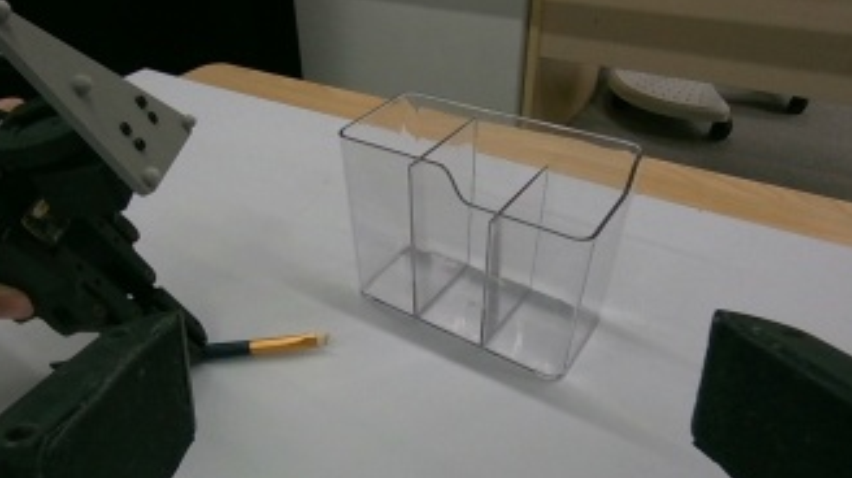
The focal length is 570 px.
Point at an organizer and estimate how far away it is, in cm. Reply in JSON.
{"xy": [487, 227], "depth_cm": 24.3}
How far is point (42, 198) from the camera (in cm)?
22.0
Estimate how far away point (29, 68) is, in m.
0.173
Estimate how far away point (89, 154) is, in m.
0.207
